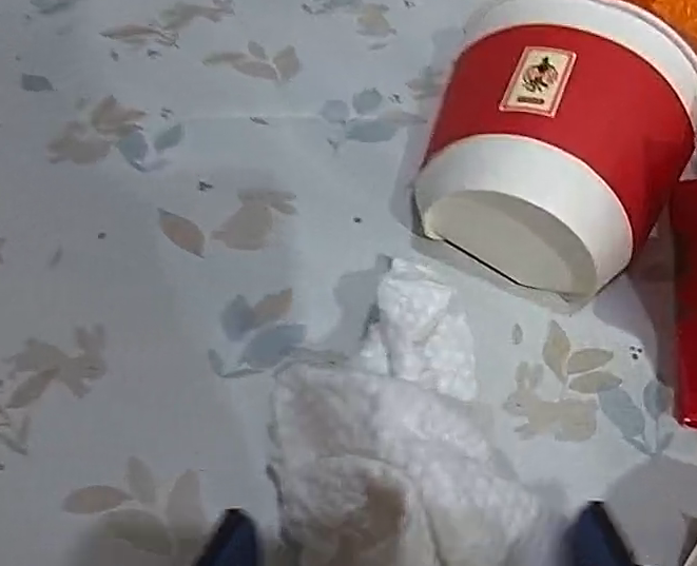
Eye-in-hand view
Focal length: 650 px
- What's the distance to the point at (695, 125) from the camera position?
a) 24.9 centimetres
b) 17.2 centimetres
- b
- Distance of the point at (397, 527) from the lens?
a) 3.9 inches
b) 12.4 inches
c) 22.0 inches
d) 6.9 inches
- a
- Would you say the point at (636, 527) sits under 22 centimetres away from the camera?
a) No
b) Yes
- b
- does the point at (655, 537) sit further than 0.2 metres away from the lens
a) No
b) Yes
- a
